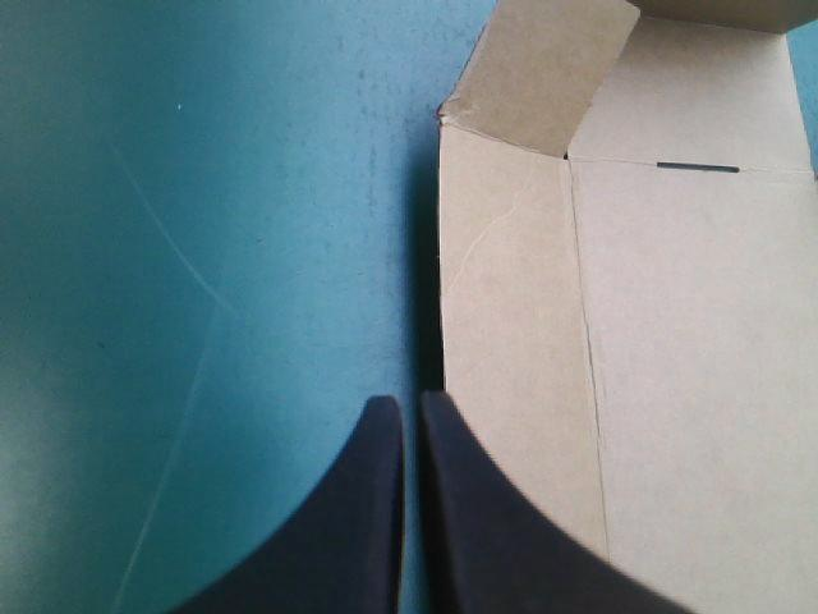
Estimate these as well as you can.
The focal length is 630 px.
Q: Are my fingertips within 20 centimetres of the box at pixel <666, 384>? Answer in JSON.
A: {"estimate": false}
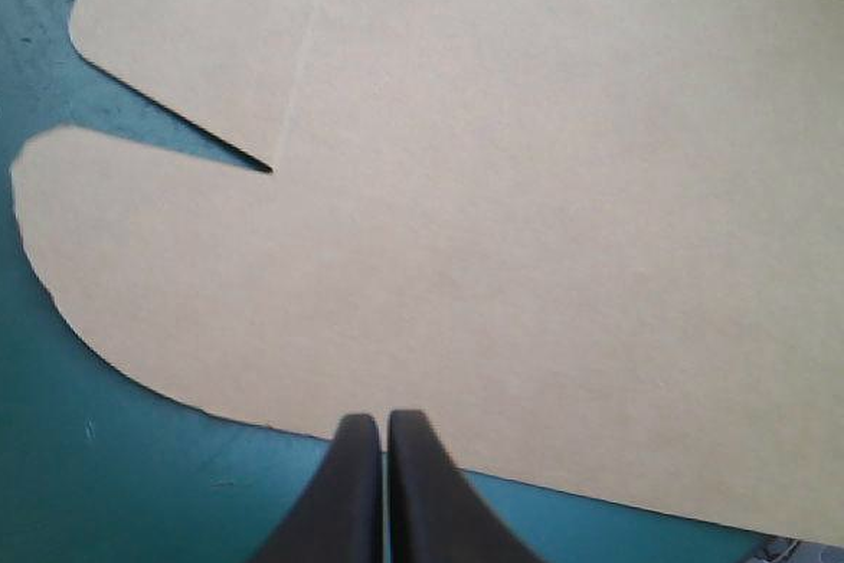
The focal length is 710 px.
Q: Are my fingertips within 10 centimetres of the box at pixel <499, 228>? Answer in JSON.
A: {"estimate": false}
